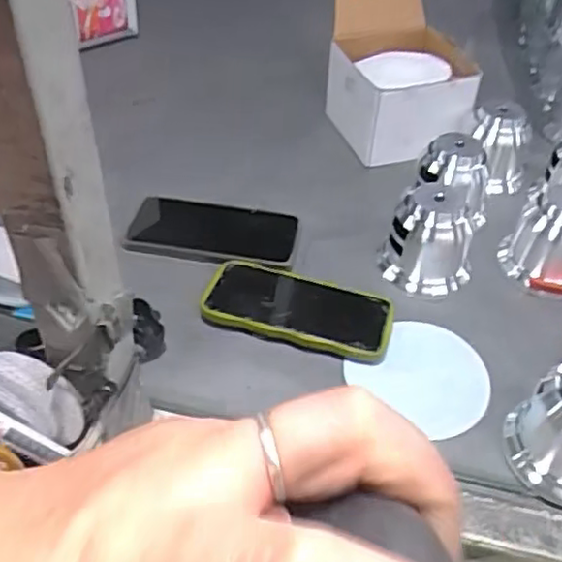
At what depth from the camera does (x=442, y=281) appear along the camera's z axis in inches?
24.39

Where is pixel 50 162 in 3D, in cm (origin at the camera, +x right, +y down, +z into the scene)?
(-10.6, -5.5, 30.4)

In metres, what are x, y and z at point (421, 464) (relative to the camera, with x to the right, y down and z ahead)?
(0.028, 0.037, 0.134)

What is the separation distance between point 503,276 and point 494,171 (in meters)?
0.151

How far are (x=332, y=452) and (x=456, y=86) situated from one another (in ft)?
2.237

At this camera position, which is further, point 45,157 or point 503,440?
point 503,440

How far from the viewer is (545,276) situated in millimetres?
635

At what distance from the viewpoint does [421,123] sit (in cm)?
76.3

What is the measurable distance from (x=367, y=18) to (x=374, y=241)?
0.310 meters

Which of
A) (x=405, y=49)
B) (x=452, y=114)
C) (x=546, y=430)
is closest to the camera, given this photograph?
(x=546, y=430)

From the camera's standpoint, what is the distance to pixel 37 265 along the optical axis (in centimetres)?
35.3

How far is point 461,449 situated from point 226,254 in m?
0.277

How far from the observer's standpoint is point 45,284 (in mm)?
359

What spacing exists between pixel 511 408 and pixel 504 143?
1.053 feet

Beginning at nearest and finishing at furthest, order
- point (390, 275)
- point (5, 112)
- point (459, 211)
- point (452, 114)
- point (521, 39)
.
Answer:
point (5, 112) < point (459, 211) < point (390, 275) < point (452, 114) < point (521, 39)

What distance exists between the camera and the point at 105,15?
0.973 m

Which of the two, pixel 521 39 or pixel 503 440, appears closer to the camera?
pixel 503 440

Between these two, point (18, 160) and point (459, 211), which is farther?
point (459, 211)

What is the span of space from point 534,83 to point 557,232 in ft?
1.381

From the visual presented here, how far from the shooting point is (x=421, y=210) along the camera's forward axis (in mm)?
594

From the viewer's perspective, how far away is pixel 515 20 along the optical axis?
1.093 meters

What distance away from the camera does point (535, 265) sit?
64.2 cm

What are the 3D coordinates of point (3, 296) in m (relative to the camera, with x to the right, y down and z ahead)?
(-0.250, 0.013, 0.598)
